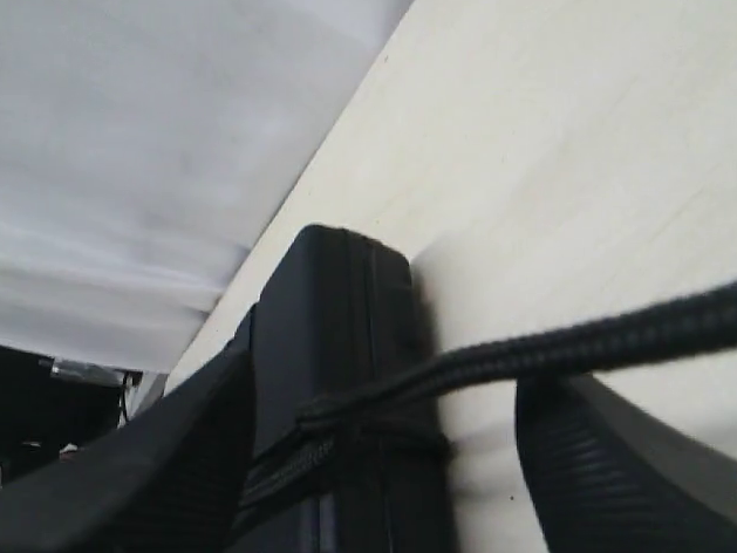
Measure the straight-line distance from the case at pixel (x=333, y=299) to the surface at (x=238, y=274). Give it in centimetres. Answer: About 45.6 centimetres, straight-line.
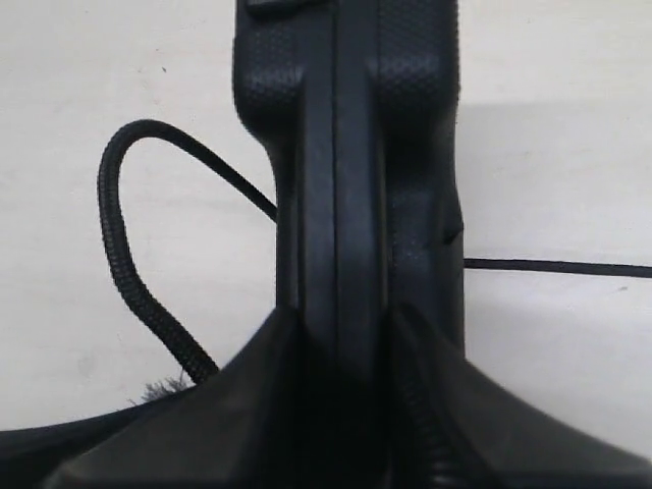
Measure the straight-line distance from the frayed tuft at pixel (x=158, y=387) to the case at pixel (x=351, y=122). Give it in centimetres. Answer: About 30.8 centimetres, straight-line.
